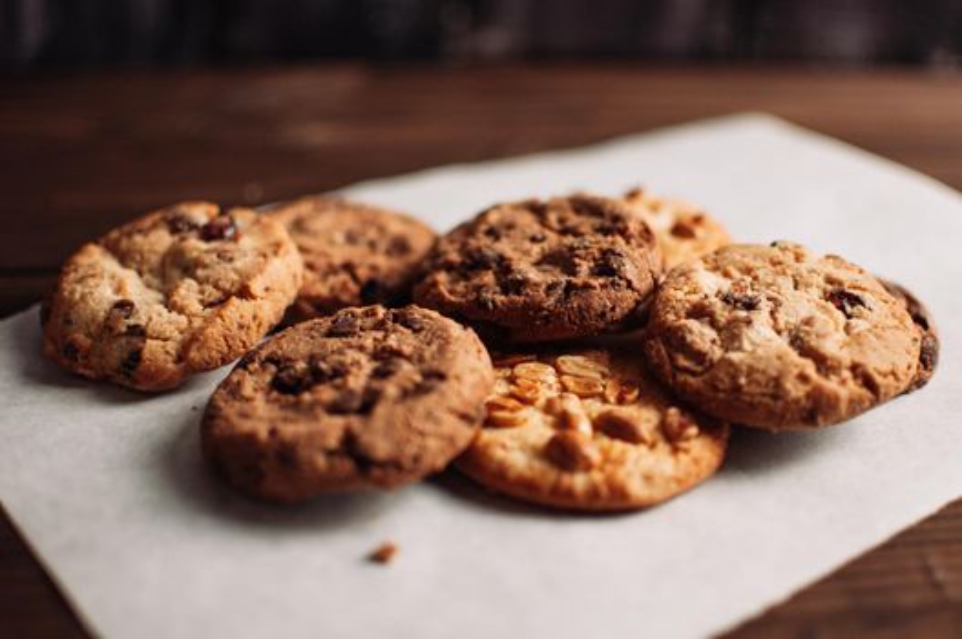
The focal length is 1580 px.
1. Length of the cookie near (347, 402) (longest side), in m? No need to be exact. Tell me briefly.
I'd say 0.07 meters.
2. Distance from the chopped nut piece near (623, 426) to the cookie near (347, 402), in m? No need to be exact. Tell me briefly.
They're about 0.06 meters apart.
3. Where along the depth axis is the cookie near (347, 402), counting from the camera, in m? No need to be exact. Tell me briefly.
It's roughly 0.36 meters from the lens.
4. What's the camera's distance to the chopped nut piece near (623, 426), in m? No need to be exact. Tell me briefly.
I'd estimate 0.37 meters.
